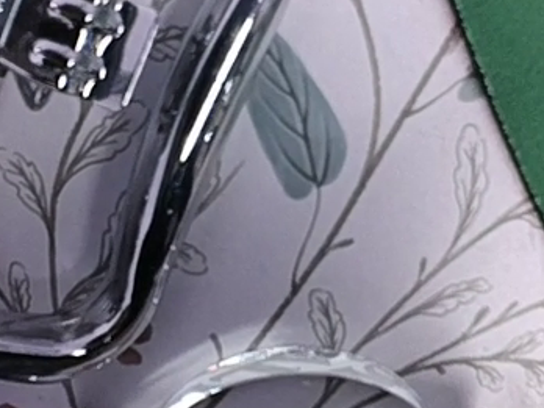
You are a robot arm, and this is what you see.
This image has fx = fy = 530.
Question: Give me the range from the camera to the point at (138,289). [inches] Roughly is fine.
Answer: 3

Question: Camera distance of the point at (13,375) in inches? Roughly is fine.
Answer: 3

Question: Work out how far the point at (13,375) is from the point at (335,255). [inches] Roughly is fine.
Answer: 2

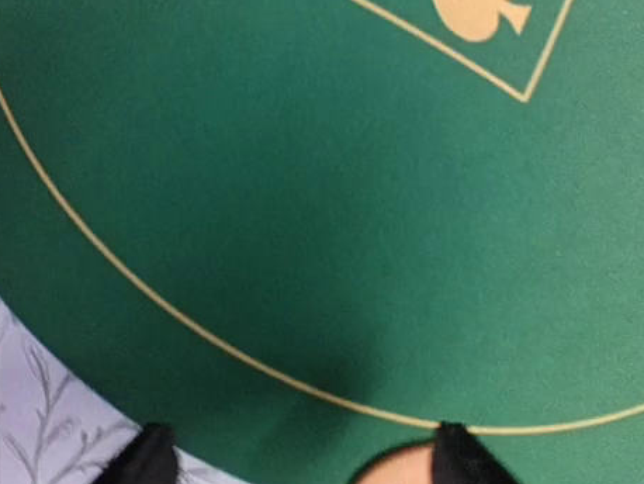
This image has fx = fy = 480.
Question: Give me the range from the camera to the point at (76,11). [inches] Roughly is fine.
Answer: 4

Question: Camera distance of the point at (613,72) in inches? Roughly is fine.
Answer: 5

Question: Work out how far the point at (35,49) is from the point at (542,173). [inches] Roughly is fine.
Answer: 6

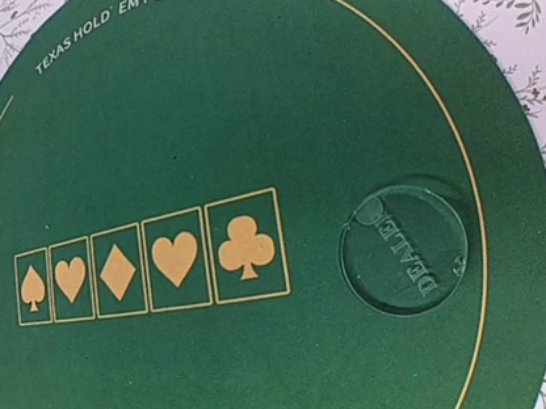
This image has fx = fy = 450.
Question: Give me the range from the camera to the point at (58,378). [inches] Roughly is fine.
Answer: 11

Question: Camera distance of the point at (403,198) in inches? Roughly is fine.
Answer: 8

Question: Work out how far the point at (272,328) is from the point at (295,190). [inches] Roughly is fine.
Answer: 3

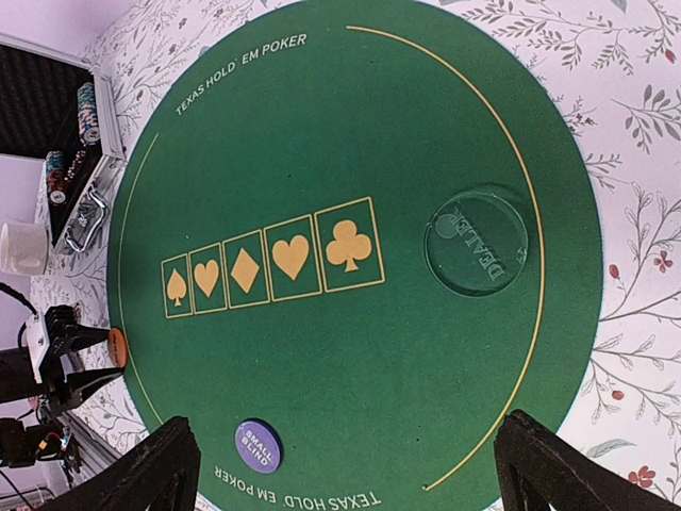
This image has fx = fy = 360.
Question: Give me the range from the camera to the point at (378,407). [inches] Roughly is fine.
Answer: 9

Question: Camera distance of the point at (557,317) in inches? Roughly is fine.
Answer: 7

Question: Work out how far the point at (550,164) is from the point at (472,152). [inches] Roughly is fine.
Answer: 2

